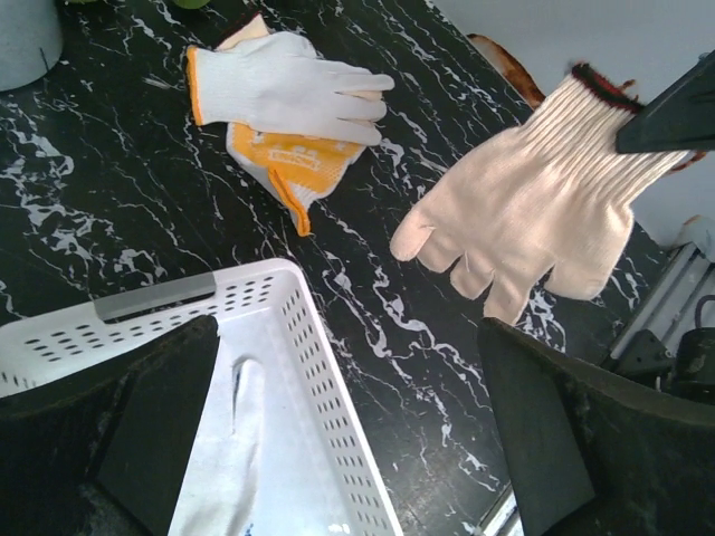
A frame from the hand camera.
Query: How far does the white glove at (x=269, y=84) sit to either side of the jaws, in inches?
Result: 3.5 inches left.
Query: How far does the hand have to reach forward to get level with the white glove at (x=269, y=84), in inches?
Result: 15.1 inches.
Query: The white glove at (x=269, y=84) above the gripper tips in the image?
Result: Yes.
